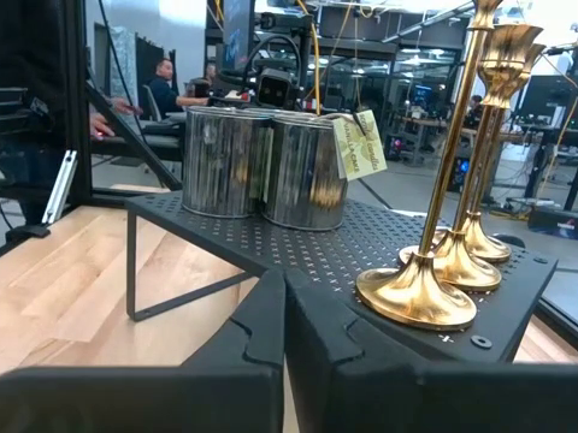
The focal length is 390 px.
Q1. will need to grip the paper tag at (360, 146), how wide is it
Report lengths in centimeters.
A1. 3.6 centimeters

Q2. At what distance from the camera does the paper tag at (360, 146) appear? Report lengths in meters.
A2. 0.313 meters

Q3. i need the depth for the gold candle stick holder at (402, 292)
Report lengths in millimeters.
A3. 214 millimeters

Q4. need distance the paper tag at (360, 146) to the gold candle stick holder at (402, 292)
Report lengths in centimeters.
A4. 14.0 centimeters

